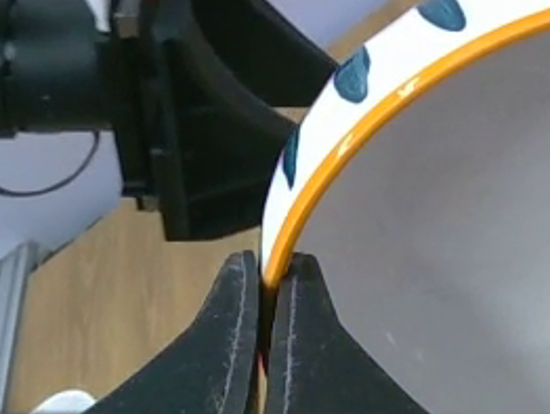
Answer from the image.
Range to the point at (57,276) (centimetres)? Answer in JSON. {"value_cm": 80.3}
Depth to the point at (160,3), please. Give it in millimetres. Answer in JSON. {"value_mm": 268}
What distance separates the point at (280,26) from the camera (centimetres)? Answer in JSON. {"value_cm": 35.8}
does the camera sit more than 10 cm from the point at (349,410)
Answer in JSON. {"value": false}
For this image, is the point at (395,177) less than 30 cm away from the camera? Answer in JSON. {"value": true}
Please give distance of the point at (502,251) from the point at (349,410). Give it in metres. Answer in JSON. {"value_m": 0.109}
